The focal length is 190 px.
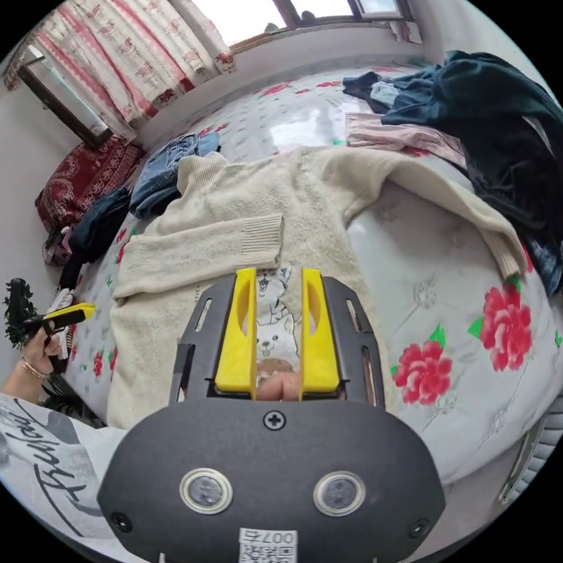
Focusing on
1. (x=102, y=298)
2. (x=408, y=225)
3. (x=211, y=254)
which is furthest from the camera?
(x=102, y=298)

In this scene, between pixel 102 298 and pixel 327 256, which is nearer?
pixel 327 256

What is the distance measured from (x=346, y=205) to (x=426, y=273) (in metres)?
0.18

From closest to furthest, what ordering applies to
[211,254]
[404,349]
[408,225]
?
1. [404,349]
2. [408,225]
3. [211,254]

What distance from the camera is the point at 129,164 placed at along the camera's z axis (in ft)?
3.98

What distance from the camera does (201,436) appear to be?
1.59 inches

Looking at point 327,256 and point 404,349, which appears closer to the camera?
point 404,349

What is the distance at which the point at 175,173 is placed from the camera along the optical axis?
528mm

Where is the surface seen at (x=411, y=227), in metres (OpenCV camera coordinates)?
(0.228, -0.091, 0.277)

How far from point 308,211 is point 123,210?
39.77 inches

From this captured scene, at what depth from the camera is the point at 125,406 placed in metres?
0.28

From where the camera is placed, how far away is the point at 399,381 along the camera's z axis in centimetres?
20.6

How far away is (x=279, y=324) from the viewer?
0.885ft

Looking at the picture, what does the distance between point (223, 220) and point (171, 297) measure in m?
0.21

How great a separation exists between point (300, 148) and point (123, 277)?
0.60 m

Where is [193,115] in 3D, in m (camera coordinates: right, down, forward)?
(-0.786, -1.524, 1.199)

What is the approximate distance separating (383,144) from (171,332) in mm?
645

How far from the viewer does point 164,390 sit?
0.926 ft

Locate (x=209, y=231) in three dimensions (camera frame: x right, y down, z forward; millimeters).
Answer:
(-162, -113, 395)

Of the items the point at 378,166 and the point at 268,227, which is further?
the point at 268,227

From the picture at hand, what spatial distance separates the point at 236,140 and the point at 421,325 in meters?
0.85

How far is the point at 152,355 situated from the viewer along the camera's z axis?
32.5 cm

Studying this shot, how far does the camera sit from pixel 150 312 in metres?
0.37
